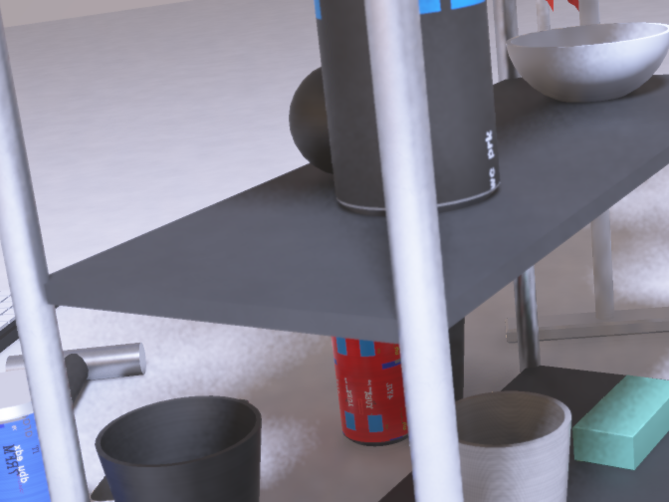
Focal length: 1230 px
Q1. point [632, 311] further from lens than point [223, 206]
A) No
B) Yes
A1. B)

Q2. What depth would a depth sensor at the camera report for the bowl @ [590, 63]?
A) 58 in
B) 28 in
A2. B)

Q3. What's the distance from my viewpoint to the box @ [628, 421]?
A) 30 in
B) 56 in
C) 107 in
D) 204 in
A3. A)

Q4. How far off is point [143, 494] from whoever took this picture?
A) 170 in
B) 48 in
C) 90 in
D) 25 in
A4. D)

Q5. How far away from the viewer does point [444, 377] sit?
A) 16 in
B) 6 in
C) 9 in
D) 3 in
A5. A)

